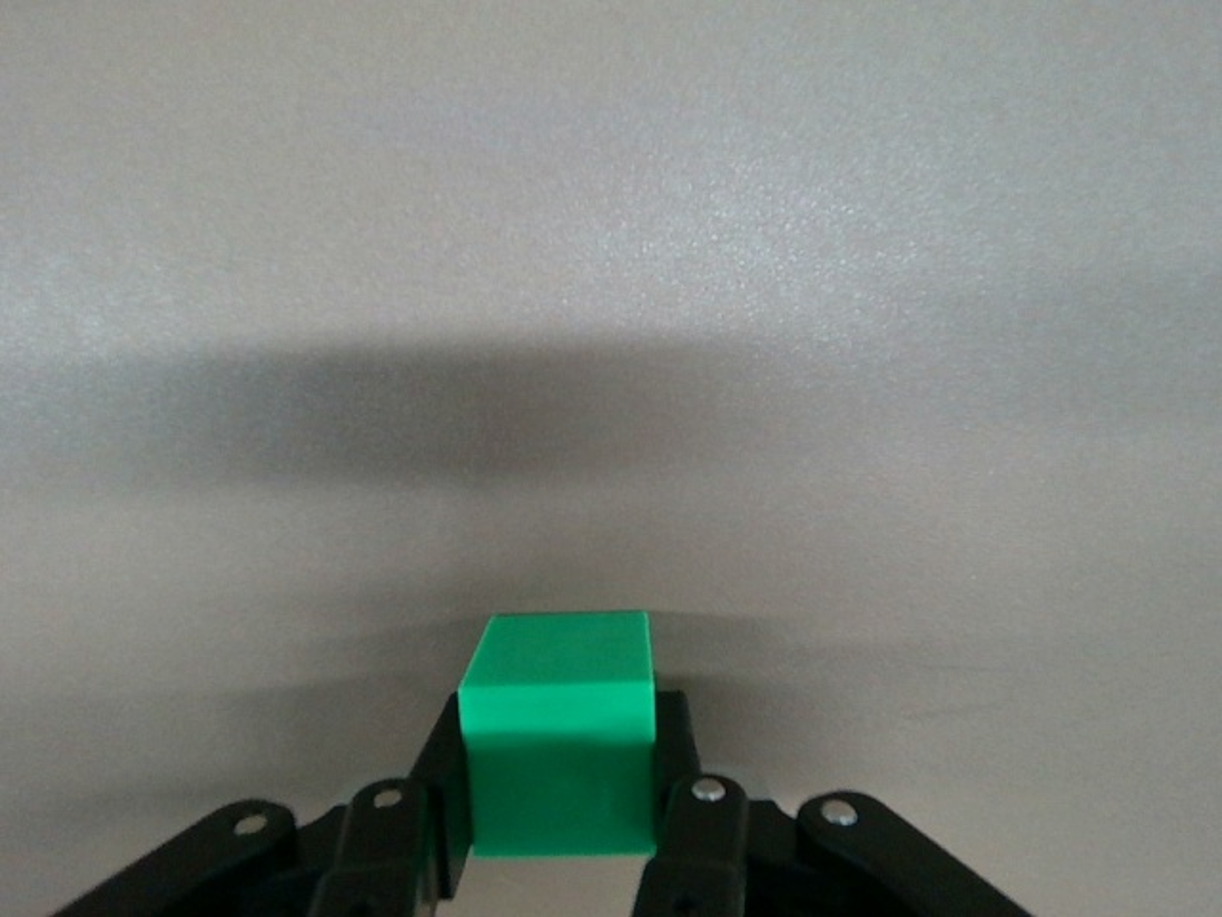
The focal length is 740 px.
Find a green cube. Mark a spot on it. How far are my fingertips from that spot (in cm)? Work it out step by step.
Where the fingertips would meet: pixel (567, 730), depth ≈ 16.4 cm
Green cube: pixel (558, 686), depth ≈ 12.9 cm
Forward = object depth − fingertip depth = 12.9 − 16.4 = -3.5 cm
Right of the fingertips ≈ 0.1 cm
Down from the fingertips ≈ -2.0 cm
Straight-line distance = √(forward² + right² + down²) = √((-3.5)² + 0.1² + (-2.0)²) = 4.0 cm
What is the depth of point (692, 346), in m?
0.147
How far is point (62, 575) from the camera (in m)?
0.158
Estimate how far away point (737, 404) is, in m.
0.149
